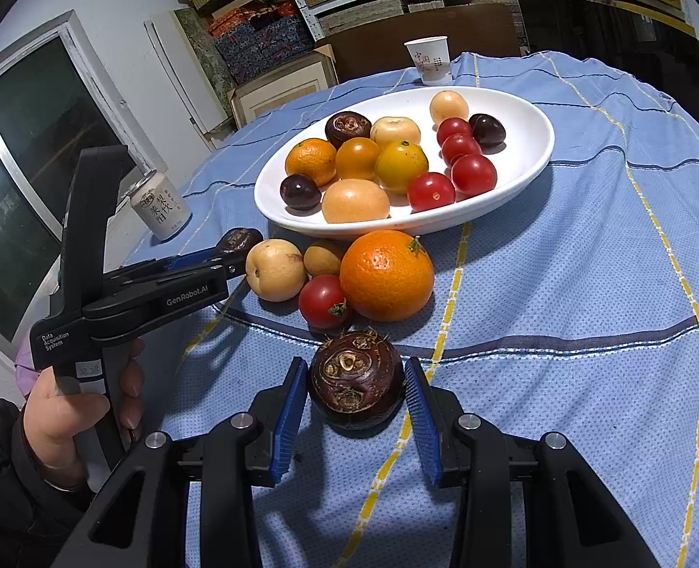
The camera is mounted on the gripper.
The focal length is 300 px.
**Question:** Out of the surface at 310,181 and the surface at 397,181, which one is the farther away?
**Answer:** The surface at 310,181.

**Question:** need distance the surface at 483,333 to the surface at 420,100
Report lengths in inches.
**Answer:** 11.1 inches.

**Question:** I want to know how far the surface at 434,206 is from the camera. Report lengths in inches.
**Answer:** 6.3 inches.

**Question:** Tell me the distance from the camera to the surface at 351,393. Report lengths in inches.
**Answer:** 4.2 inches.

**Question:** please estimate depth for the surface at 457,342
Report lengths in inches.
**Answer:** 5.1 inches.

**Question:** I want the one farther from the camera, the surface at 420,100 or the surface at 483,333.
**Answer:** The surface at 420,100.

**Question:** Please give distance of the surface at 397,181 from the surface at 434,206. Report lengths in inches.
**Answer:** 1.4 inches.

